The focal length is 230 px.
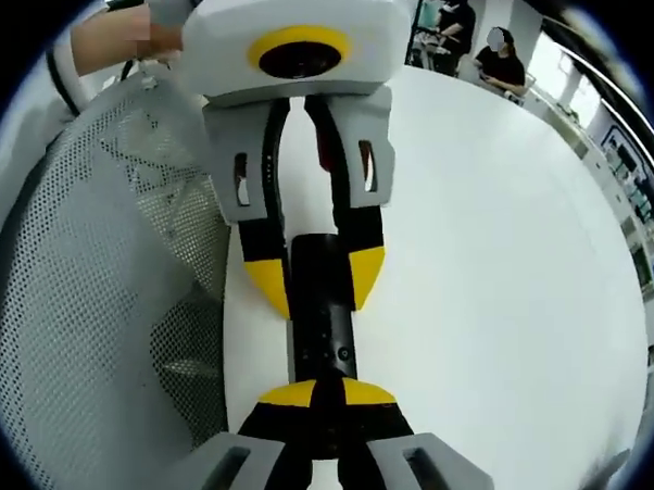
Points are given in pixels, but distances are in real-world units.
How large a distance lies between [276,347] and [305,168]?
6.79 inches

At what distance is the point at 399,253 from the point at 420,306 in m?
0.047

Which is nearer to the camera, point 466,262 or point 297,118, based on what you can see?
point 466,262

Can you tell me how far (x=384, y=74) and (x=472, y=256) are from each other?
0.573 feet

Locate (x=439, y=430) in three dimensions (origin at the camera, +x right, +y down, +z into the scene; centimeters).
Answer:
(8.2, 13.0, 10.9)

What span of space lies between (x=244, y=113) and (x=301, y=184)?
12.5cm

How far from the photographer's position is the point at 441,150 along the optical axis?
0.863 ft

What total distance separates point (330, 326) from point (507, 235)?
0.216 meters

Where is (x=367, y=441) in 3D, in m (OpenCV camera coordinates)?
(0.013, 0.059, 0.050)

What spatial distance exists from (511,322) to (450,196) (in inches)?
5.62

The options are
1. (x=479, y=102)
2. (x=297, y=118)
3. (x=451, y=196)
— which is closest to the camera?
(x=451, y=196)

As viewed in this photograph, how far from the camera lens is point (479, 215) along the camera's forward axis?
0.682ft

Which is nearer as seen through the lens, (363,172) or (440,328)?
(363,172)

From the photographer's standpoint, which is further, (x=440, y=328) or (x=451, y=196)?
(x=451, y=196)

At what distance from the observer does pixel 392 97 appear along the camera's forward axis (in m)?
0.346

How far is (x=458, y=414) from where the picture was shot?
0.375ft

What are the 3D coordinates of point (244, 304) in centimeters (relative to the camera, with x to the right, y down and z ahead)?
(-6.1, 4.3, 15.8)

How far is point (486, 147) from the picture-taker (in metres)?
0.288

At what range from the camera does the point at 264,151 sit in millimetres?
107

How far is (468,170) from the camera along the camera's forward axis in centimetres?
24.7

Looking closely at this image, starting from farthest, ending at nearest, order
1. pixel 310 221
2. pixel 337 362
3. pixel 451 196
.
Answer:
pixel 451 196, pixel 310 221, pixel 337 362

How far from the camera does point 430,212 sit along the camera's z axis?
0.205 metres

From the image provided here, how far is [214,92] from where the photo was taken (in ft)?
0.223
